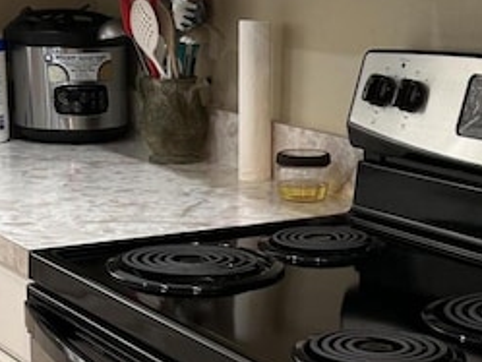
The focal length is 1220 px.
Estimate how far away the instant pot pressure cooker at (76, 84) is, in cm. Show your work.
Edge pixels: (67, 8), (67, 144)
Actual size: about 28.8 cm
Size in pixels = 144 - 8 = 136 px
Depth = focal length * actual size / size in pixels = 1220 * 28.8 / 136 = 258.4 cm
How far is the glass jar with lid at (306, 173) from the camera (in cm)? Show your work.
Edge pixels: (274, 177), (331, 177)
Actual size: about 9.3 cm
Size in pixels = 331 - 274 = 57 px
Depth = focal length * actual size / size in pixels = 1220 * 9.3 / 57 = 199.1 cm
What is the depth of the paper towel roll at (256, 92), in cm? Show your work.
Edge pixels: (254, 20), (254, 185)
Actual size: about 29.5 cm
Size in pixels = 185 - 20 = 165 px
Depth = focal length * actual size / size in pixels = 1220 * 29.5 / 165 = 218.1 cm
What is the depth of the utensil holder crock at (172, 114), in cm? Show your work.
Edge pixels: (172, 78), (172, 165)
Actual size: about 16.9 cm
Size in pixels = 165 - 78 = 87 px
Depth = focal length * actual size / size in pixels = 1220 * 16.9 / 87 = 237.0 cm
